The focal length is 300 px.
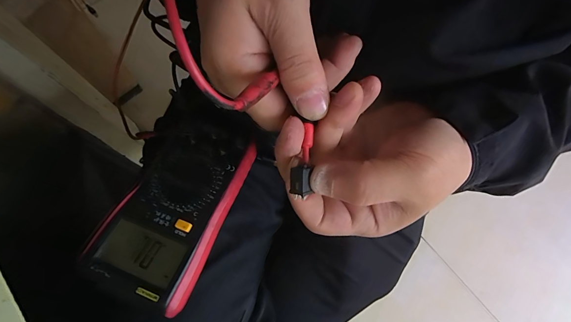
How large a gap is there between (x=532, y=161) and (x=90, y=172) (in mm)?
485

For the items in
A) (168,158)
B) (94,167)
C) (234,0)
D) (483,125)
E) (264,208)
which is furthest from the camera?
(94,167)

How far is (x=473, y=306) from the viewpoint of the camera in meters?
0.78

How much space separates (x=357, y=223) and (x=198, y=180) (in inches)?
6.04

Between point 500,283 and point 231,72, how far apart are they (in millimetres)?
978

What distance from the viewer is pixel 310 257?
0.34m

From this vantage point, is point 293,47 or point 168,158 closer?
point 293,47

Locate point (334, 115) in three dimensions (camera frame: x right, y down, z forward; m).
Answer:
(0.026, -0.024, 0.160)

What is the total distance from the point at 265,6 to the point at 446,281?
0.90m

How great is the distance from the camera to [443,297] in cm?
79.6

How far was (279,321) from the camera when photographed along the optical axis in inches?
12.52

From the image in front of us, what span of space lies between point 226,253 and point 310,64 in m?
0.19

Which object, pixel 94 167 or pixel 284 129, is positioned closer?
pixel 284 129

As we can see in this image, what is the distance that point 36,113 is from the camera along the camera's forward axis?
46.1cm

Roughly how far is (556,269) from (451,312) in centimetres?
32.8

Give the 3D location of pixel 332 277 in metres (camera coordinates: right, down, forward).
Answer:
(0.052, 0.131, 0.333)

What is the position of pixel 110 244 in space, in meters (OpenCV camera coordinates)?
(-0.138, 0.066, 0.237)

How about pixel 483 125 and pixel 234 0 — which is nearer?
pixel 234 0

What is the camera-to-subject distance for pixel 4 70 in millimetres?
433

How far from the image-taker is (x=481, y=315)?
0.77 m

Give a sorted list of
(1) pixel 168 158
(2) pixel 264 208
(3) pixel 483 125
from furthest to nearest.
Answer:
(2) pixel 264 208
(1) pixel 168 158
(3) pixel 483 125

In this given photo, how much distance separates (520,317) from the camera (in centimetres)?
77.4

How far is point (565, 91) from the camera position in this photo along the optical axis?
0.19m
